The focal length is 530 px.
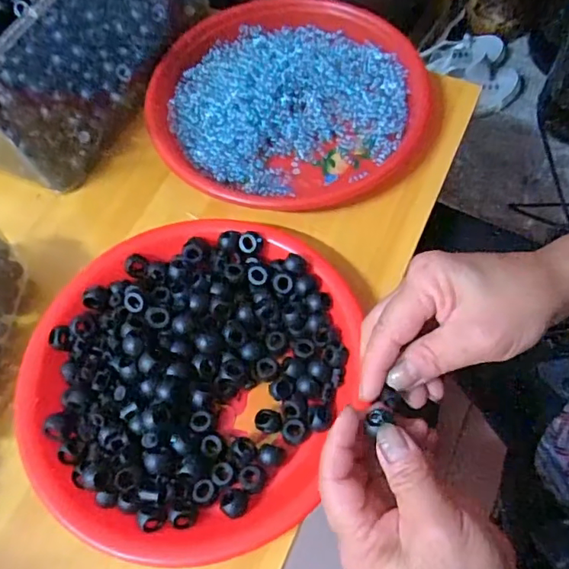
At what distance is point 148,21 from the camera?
1.614 ft

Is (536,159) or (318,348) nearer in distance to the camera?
(318,348)

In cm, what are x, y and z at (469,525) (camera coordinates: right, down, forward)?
(8.8, 11.4, 24.2)

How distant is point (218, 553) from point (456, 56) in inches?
39.93

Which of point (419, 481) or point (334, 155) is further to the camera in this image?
point (334, 155)

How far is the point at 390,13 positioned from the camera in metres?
1.086

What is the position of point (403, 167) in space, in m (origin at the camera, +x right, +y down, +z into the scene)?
(0.102, -0.099, 0.444)

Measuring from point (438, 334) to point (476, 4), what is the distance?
1067mm

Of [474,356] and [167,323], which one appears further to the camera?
[167,323]

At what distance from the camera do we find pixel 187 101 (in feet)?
1.610

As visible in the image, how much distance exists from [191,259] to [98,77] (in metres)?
0.205

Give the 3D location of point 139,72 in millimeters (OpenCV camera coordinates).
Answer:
(-127, -188, 488)

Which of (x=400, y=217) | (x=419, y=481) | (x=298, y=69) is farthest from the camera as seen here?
(x=298, y=69)

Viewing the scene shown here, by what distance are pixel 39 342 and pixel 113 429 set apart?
0.091 meters

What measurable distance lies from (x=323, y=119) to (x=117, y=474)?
327 mm

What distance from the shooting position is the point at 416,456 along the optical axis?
0.263 metres

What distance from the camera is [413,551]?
24.0cm

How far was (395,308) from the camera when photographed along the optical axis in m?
0.272

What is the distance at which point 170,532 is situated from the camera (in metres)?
0.326

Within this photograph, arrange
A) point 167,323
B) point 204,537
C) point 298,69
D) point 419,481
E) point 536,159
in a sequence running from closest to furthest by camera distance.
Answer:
point 419,481, point 204,537, point 167,323, point 298,69, point 536,159

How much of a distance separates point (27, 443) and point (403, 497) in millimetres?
240

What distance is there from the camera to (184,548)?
0.318m

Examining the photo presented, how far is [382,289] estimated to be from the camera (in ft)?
1.327
